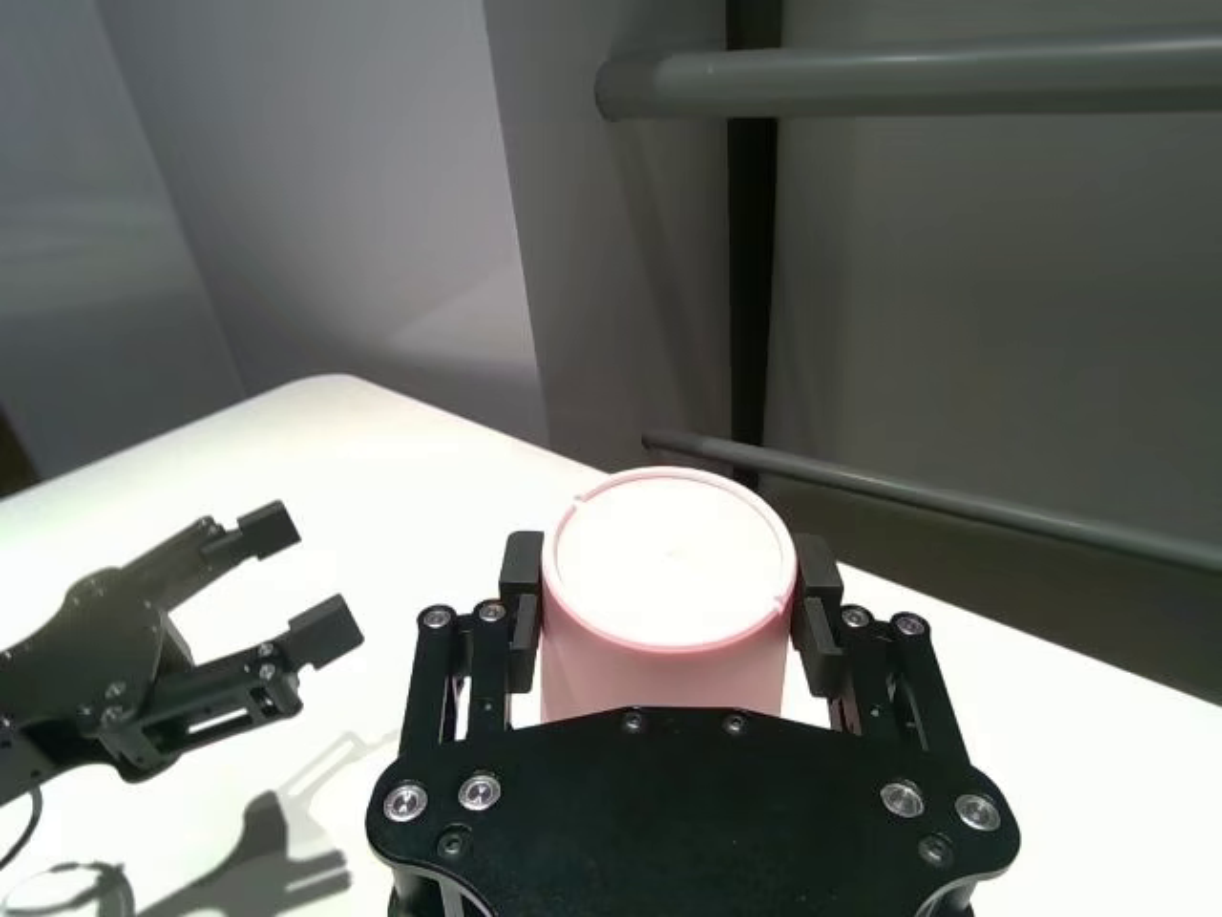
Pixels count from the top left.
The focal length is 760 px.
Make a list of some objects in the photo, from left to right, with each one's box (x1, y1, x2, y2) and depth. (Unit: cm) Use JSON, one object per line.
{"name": "grey metal rail", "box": [596, 27, 1222, 120], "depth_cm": 42.7}
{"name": "grey metal rail", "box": [642, 432, 1222, 573], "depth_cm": 60.7}

